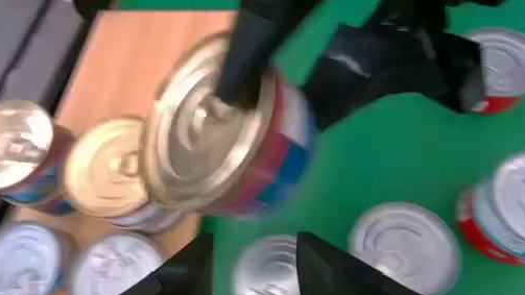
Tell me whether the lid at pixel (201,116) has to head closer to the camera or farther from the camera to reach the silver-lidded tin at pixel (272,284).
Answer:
farther
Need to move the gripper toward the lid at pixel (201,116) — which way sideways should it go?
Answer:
left
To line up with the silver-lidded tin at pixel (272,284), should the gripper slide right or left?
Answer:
right
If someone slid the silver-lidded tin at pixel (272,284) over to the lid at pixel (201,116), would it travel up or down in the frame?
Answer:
up
